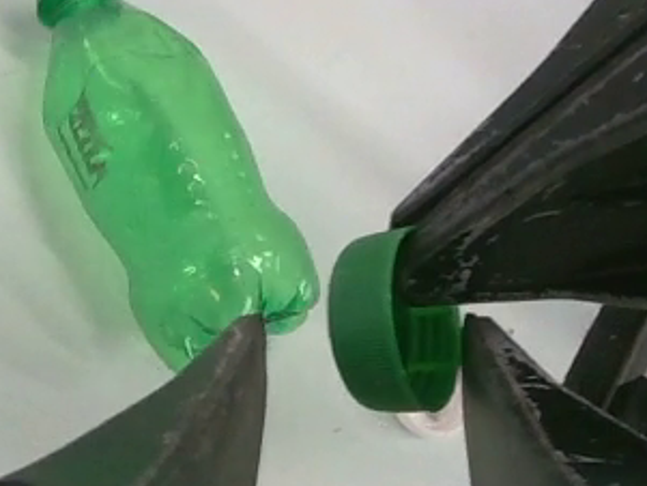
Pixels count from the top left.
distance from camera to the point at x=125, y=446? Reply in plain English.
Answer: About 0.093 m from the camera.
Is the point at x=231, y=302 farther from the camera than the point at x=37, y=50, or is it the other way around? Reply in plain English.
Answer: Probably the point at x=37, y=50.
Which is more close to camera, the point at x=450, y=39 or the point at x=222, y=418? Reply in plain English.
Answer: The point at x=222, y=418 is closest.
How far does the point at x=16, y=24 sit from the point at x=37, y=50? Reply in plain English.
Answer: Estimated: 0.013 m.
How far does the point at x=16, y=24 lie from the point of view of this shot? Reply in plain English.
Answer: Approximately 0.332 m.
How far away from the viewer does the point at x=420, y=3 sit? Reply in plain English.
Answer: Estimated at 0.404 m.
